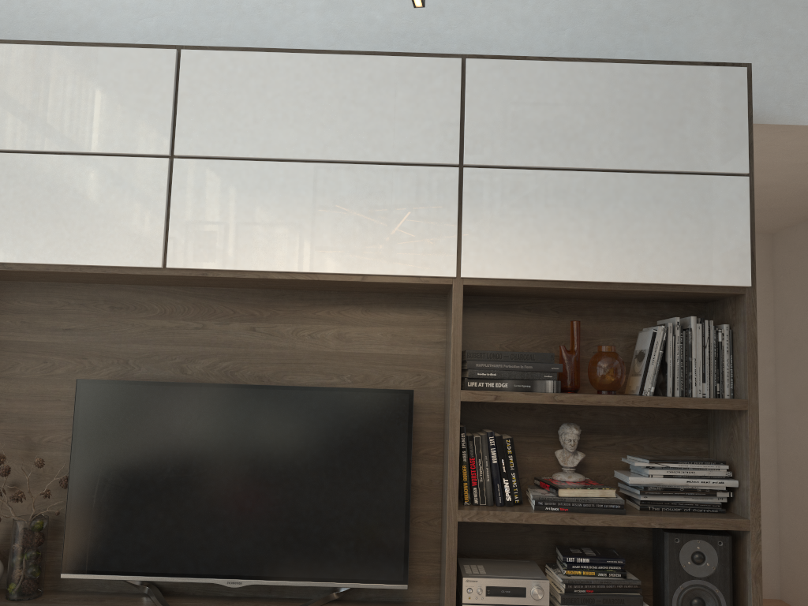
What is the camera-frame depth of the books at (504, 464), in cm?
249.5
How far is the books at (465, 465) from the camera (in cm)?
251.1
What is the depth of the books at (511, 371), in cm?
253.4
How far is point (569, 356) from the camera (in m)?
2.541
